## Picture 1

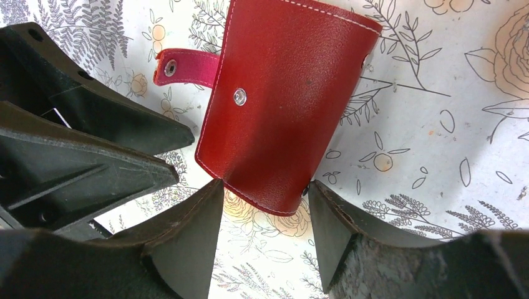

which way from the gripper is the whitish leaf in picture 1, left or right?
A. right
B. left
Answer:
A
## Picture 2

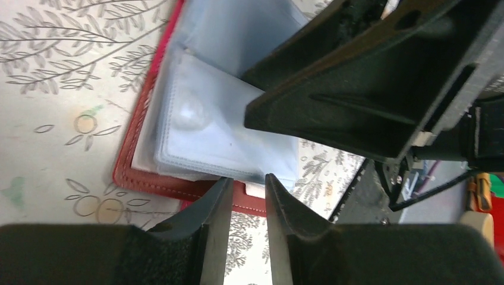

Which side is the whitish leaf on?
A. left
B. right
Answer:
A
